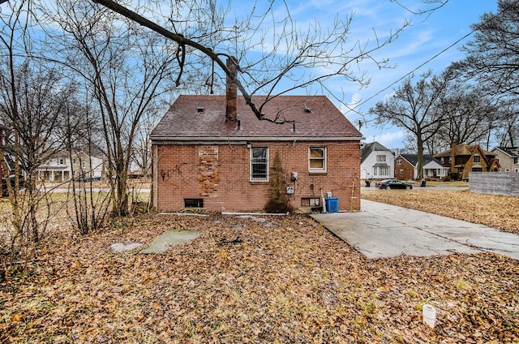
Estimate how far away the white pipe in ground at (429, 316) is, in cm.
288.1
